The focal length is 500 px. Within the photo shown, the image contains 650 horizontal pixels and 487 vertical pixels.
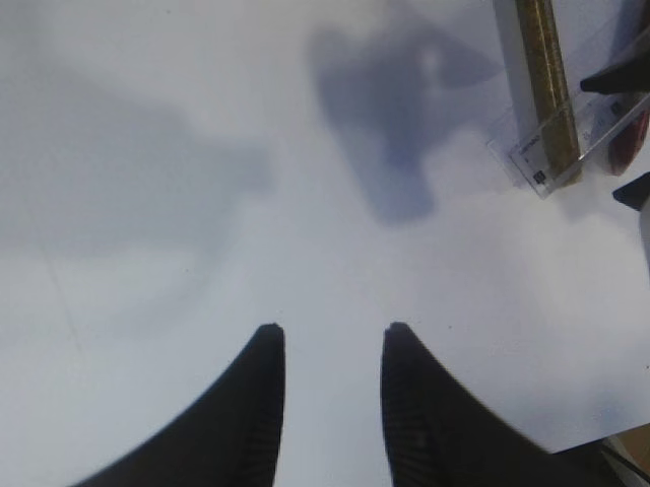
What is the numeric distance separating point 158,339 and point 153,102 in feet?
0.351

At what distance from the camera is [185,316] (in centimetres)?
23.2

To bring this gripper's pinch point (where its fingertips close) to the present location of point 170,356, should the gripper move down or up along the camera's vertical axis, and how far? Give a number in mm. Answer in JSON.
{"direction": "down", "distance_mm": 29}

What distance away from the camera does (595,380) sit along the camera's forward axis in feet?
0.879

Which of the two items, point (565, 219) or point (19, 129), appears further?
point (565, 219)

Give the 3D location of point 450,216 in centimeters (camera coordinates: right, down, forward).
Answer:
(6.1, -0.5, 24.5)

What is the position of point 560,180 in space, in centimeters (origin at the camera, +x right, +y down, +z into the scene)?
(11.5, -2.3, 24.7)

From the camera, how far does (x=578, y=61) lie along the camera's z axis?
0.244 m

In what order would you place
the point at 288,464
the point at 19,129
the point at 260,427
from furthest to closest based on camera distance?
the point at 288,464 → the point at 19,129 → the point at 260,427

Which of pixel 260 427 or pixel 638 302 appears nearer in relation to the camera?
pixel 260 427

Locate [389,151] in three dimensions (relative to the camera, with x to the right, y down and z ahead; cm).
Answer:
(3.1, -3.6, 23.7)

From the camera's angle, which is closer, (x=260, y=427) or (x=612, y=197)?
(x=260, y=427)

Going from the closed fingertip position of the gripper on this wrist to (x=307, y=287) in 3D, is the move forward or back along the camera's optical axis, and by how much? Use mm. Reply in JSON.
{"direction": "forward", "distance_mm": 119}

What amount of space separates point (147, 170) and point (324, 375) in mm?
128

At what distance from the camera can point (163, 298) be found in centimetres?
23.0

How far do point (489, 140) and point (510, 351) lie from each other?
108mm

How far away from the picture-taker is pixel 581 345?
0.264 metres

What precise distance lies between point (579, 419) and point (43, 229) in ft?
0.926

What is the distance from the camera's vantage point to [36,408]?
22.8 cm

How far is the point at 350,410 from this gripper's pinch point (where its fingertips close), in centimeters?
14.3

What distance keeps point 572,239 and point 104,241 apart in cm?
22.6

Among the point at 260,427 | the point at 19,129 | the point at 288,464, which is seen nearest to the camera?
the point at 260,427

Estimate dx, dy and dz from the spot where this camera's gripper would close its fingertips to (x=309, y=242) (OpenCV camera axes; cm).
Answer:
(-1.0, -2.4, 11.6)

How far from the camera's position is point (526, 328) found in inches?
10.16

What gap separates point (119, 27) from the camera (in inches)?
8.43

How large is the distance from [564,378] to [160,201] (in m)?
0.223

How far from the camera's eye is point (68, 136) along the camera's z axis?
21.6 centimetres
